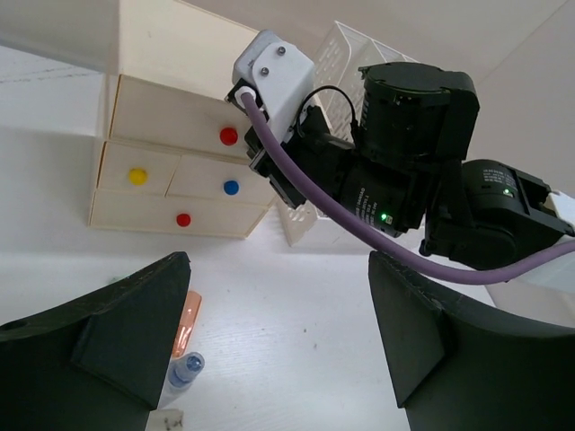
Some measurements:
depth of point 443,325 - 7.7cm.
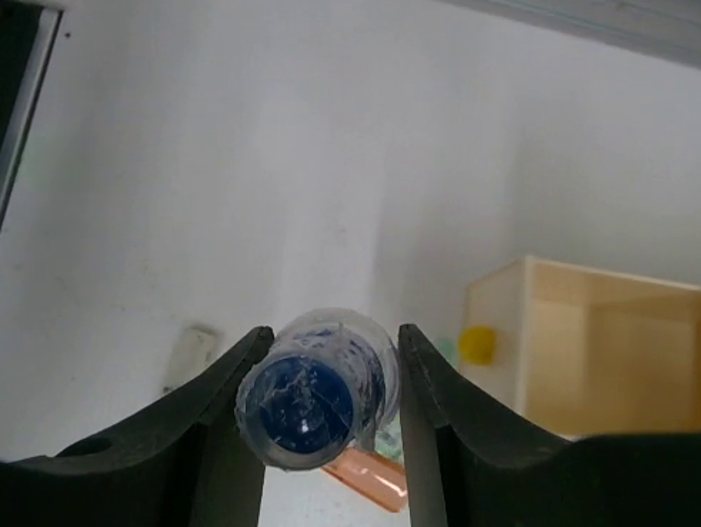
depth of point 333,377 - 8.5cm.
